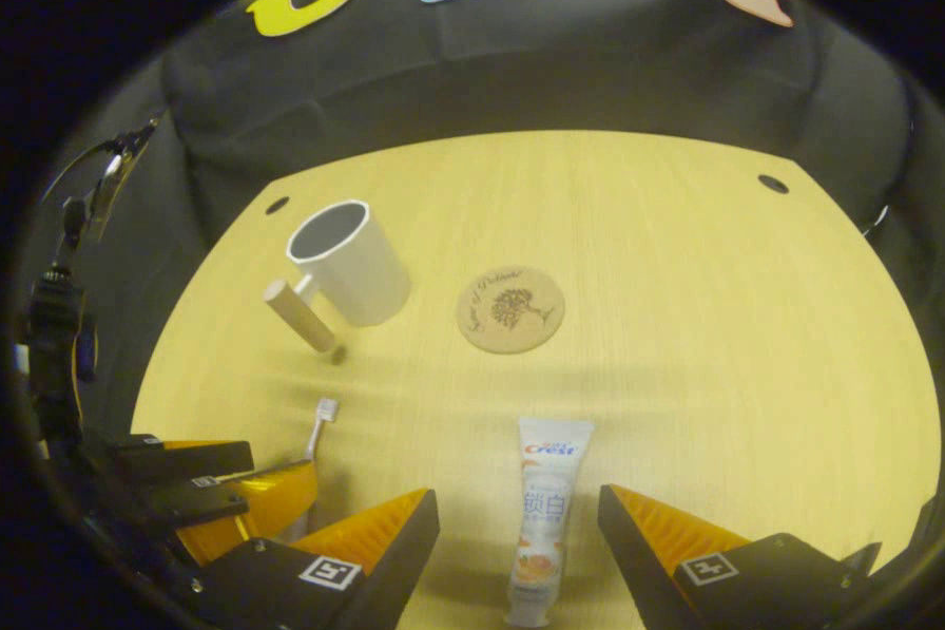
If a robot told to pick up whichever of the white toothpaste tube or the white cup is on the right grabbed the wrong one, which did it grab?
a: the white toothpaste tube
b: the white cup
b
If this image were rotated a full 360 degrees, on which side of the white toothpaste tube would the white cup be, left or right?
a: left
b: right
a
